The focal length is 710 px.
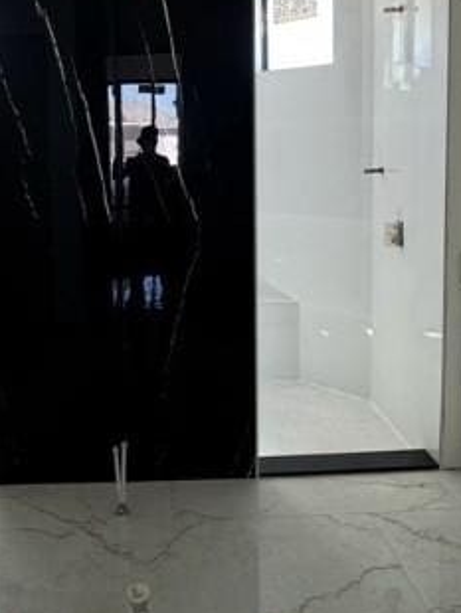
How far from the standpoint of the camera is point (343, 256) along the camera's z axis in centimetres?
395

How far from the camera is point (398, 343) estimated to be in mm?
3511

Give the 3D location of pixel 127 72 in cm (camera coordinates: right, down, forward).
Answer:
(-40, -91, 262)

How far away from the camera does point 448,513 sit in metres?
2.80

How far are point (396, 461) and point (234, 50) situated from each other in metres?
1.80

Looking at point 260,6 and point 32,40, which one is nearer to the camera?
point 32,40

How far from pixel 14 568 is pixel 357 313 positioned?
2.22 metres

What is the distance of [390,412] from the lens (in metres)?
3.66

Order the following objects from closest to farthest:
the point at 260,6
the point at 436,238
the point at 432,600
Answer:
the point at 432,600 < the point at 436,238 < the point at 260,6

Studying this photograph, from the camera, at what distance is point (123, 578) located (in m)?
2.36

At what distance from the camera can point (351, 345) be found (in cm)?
399

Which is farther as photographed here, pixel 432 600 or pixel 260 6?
pixel 260 6

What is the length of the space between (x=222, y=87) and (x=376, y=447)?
1.73 metres

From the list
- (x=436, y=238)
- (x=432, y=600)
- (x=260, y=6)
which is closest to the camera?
(x=432, y=600)

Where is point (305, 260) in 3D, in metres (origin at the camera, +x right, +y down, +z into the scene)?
(0.41, -0.28, 4.05)

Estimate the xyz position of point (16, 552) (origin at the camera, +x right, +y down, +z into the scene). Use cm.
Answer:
(-73, 81, 248)

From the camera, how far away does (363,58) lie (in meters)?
3.67

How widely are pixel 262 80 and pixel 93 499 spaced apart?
7.92ft

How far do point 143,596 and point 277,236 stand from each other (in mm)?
2514

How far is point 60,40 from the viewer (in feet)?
8.43

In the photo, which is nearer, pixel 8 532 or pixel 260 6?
pixel 8 532

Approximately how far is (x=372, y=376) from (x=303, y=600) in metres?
1.77

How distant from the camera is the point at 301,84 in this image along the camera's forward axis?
3855mm
